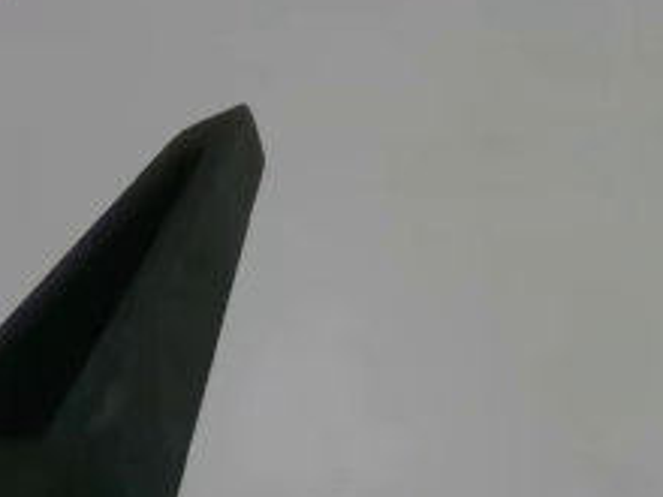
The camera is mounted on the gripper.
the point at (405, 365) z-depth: 27.5 cm
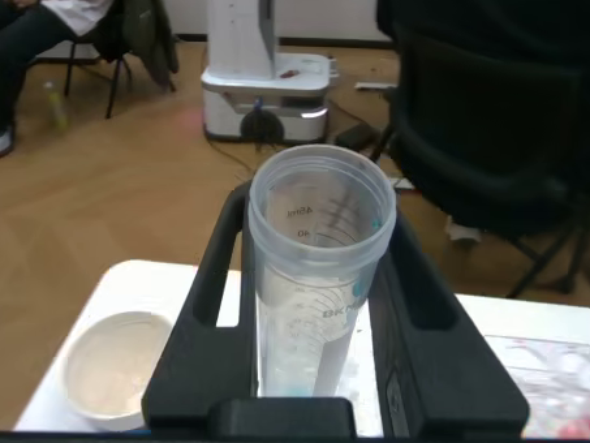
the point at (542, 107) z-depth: 75.5 cm
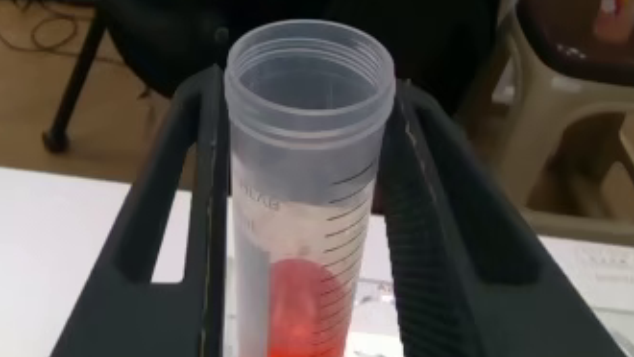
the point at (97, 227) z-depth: 32.6 cm
